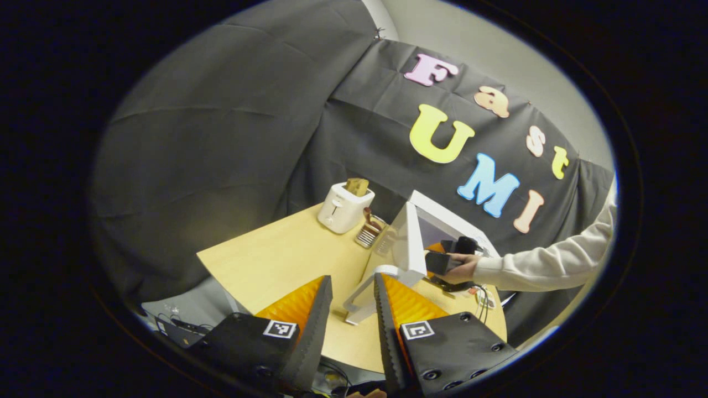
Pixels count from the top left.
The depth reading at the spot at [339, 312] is 13.3 in.
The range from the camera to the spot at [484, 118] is 28.9 in.
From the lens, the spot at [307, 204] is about 44.8 in away.
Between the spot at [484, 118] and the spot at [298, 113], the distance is 42.8 in.
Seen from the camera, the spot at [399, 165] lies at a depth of 37.8 in.
